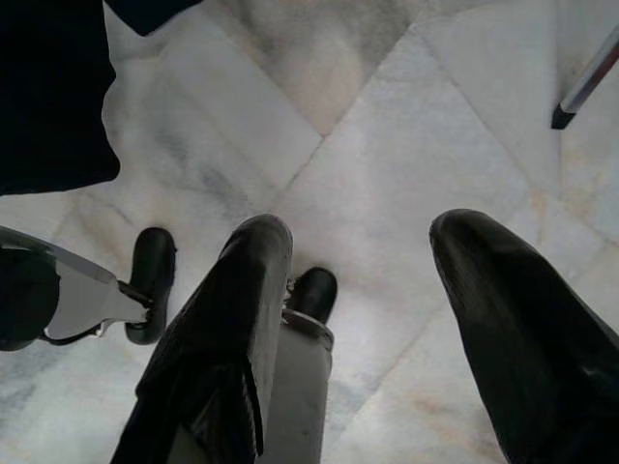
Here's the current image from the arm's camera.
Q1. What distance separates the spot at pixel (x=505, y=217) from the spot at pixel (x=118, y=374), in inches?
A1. My estimate is 27.6 in.

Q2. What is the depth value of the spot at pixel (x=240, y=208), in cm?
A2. 63.8 cm from the camera.

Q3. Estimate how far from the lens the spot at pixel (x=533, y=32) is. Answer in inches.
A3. Its depth is about 23.4 in.

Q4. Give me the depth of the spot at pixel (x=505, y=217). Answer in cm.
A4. I'd estimate 62.0 cm.

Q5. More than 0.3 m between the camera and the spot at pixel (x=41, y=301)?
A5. Yes

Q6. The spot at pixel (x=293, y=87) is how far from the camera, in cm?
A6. That's 61.9 cm.

